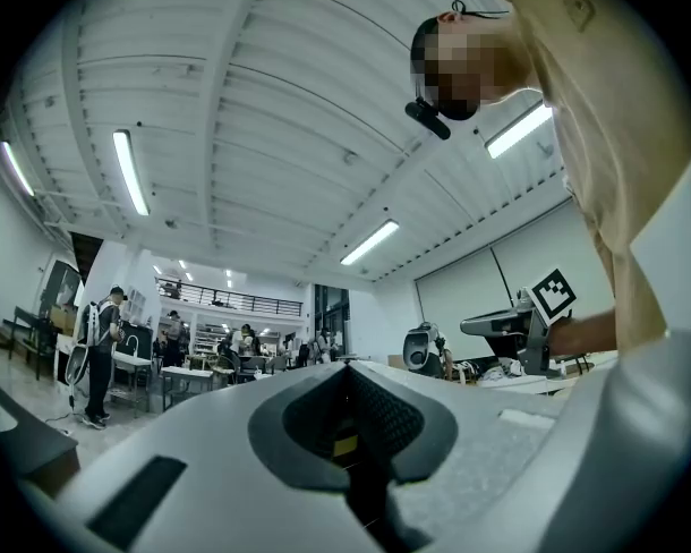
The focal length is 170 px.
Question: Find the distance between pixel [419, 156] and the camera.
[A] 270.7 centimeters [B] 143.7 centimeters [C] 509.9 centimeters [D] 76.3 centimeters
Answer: B

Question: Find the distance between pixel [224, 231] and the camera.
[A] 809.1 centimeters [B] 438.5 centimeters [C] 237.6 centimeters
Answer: C

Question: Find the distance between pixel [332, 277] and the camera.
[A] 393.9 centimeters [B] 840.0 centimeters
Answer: A

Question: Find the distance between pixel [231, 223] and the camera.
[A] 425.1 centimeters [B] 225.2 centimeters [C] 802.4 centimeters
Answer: B

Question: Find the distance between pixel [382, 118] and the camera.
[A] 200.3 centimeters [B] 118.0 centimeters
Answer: B

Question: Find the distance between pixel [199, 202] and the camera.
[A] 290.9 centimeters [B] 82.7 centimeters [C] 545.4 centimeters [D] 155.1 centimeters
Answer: D

